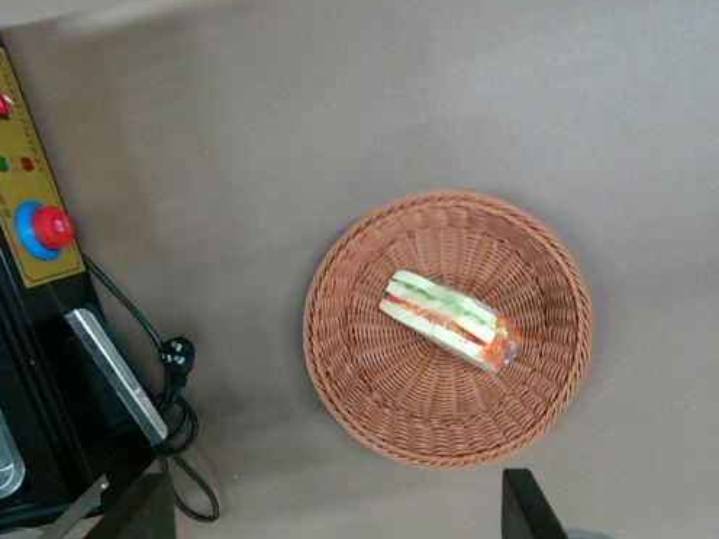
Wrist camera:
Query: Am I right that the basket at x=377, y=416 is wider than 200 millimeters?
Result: yes
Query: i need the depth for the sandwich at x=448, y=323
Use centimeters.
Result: Roughly 52.6 centimeters from the viewpoint.
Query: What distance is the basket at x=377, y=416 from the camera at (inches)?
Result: The depth is 24.4 inches.
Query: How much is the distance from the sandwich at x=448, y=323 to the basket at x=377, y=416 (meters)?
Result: About 0.159 meters, straight-line.
